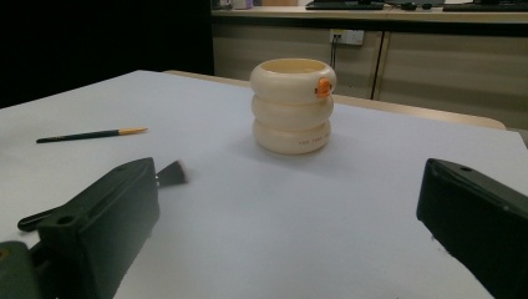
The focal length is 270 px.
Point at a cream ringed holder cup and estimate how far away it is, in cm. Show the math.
Location: (293, 105)
Endpoints: (252, 106), (333, 106)
Size in the image = 333 - 252 = 81 px
Physical size ~ 9.6 cm
Distance from the camera = focal length * physical size / size in the image = 270 * 9.6 / 81 = 32.0 cm
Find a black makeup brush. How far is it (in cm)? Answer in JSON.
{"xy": [171, 173], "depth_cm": 28.6}
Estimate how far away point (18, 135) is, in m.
0.401
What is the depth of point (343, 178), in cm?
29.2
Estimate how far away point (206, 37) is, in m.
1.466
